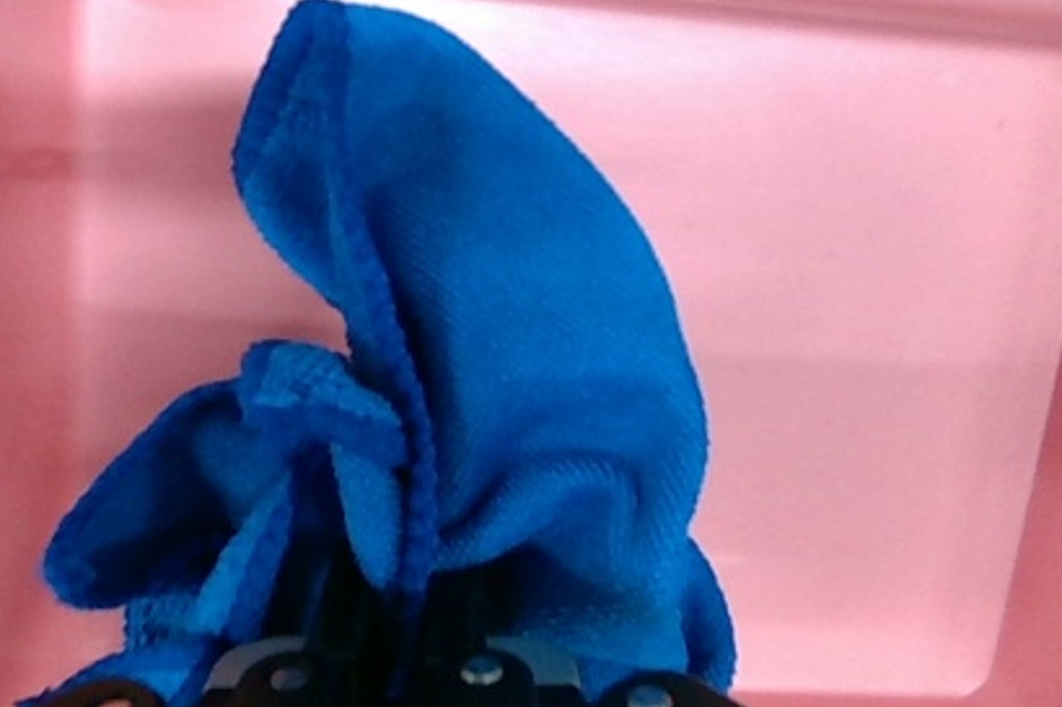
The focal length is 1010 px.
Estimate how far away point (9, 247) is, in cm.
25.0
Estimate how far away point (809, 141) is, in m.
0.297
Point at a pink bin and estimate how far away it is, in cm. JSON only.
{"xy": [967, 198], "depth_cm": 30.4}
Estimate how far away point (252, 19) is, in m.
0.279
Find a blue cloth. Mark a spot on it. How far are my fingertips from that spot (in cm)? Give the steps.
Where the fingertips would meet: at (408, 594), depth ~ 16.4 cm
Blue cloth: at (506, 418), depth ~ 13.7 cm
Forward = object depth - fingertip depth = 13.7 - 16.4 = -2.7 cm
Right of the fingertips ~ 1.5 cm
Down from the fingertips ~ -3.4 cm
Distance = sqrt(forward**2 + right**2 + down**2) = sqrt((-2.7)**2 + 1.5**2 + (-3.4)**2) = 4.6 cm
